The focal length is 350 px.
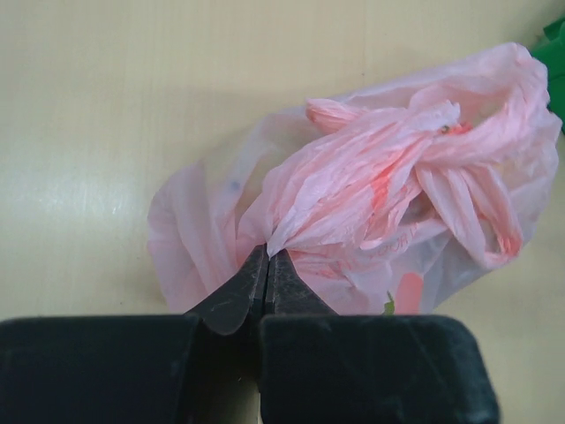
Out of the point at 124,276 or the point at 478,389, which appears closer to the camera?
the point at 478,389

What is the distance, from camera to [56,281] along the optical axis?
222mm

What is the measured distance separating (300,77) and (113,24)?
148 millimetres

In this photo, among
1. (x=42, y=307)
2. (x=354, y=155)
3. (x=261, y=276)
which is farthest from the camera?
(x=42, y=307)

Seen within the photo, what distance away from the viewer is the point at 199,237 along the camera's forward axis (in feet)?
0.649

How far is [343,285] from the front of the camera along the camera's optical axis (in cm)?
17.6

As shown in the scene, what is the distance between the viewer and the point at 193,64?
0.873 feet

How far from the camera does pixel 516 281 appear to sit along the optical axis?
0.375 m

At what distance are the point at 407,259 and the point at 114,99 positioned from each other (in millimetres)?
228

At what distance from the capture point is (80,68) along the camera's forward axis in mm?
238

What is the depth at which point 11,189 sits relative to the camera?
0.218m

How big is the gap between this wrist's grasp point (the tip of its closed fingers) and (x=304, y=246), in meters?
0.015

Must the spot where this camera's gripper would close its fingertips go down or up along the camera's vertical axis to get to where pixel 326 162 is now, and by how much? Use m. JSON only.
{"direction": "up", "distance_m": 0.041}

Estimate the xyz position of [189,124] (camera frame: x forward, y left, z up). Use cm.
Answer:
(26.1, 7.2, 7.0)

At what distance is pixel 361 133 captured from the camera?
16.7cm

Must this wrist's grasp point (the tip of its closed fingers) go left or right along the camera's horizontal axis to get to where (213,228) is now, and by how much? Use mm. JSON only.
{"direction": "left", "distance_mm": 33}

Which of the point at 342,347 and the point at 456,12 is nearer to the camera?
the point at 342,347

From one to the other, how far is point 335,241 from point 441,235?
0.098m

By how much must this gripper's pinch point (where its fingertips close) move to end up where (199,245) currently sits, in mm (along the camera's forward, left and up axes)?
(46, 42, 0)

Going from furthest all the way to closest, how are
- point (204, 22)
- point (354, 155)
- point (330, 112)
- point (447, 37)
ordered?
point (447, 37) > point (204, 22) > point (330, 112) > point (354, 155)

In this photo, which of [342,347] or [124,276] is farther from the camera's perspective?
[124,276]

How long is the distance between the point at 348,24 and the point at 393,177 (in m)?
0.215

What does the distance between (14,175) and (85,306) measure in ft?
0.314

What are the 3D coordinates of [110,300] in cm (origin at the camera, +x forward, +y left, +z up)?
(23.3, 11.8, -5.7)

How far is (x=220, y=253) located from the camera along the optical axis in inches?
6.99

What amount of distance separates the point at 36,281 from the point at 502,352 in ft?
1.396

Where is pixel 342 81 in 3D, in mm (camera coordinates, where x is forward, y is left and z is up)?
(314, -52, 123)
